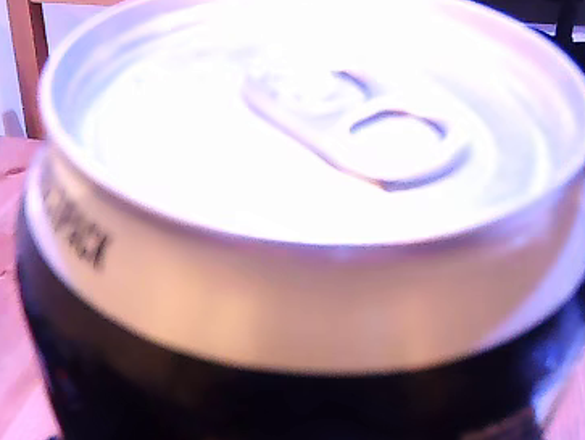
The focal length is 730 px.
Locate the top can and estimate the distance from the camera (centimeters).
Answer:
(313, 281), 6.1 centimeters

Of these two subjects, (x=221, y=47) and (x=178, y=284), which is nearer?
(x=178, y=284)

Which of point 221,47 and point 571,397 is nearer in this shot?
point 221,47

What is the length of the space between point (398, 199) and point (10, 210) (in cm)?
65.9

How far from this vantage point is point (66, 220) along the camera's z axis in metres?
0.067

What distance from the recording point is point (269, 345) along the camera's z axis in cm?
6.2

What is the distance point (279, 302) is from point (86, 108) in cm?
2.8

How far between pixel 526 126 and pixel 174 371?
0.138 feet

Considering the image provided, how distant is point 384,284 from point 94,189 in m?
0.027

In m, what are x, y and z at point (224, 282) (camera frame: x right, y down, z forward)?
(-0.006, 0.005, 0.061)

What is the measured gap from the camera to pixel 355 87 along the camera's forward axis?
3.08 inches

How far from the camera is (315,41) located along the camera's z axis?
8.5cm

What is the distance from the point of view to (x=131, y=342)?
0.212 ft

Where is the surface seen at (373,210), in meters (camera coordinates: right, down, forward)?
(0.007, -0.001, 0.064)

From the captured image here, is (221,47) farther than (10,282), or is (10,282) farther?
(10,282)

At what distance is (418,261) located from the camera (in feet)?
0.207

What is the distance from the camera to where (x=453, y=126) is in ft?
0.241

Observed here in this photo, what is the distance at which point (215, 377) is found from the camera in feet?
0.205
